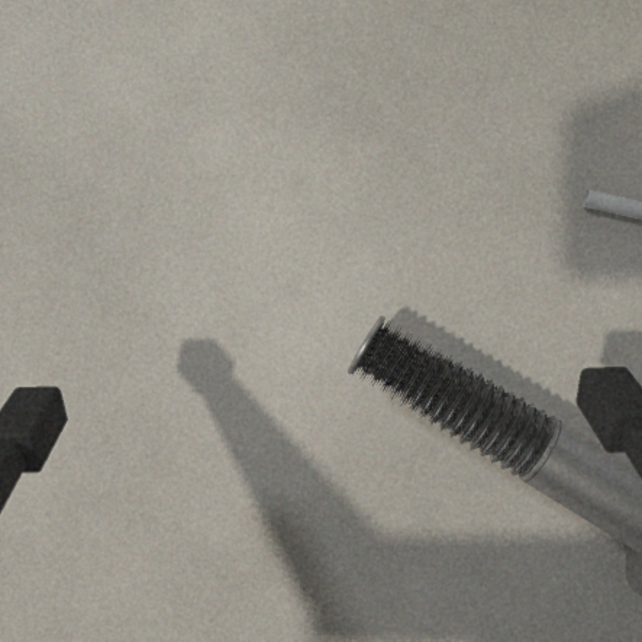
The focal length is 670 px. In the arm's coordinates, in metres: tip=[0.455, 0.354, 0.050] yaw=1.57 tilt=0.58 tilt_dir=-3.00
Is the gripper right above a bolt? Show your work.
Bolt: at (555, 468)
Spot straight below the gripper: (337, 387)
Gap right in the picture ≈ 0.046 m
Gap up in the picture ≈ -0.017 m
Picture right, in the arm's axes = (cos(yaw), sin(yaw)) = (cos(1.57), sin(1.57)) = (0.001, 1.000)
Picture up, in the arm's axes = (-sin(yaw), cos(yaw)) = (-1.000, 0.001)
Move = gap right × picture right + gap up × picture up = 0.046 × (0.001, 1.000) + (-0.017) × (-1.000, 0.001) = (0.017, 0.046) m
New position = tip + move = (0.455, 0.354) + (0.017, 0.046) = (0.472, 0.400) m
Length of the move = √(0.017² + 0.046²) = 0.049 m
Lined up (within 0.02 m)? 0.049 ≥ 0.02, so no
